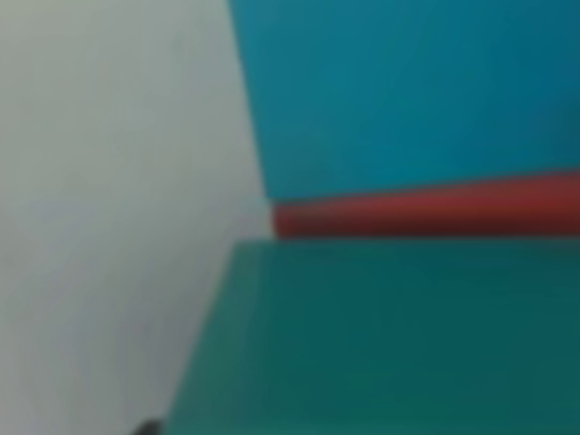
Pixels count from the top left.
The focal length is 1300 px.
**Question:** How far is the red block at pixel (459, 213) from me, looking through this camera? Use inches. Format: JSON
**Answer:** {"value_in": 5.9}

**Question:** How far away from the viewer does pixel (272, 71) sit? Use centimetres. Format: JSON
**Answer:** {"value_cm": 14.4}

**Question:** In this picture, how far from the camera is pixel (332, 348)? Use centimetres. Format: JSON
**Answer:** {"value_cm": 12.7}

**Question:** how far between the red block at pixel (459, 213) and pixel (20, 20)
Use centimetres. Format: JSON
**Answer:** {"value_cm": 6.1}

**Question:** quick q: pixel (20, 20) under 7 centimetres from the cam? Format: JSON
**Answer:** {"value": false}

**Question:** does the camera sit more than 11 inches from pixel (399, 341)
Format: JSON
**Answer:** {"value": false}

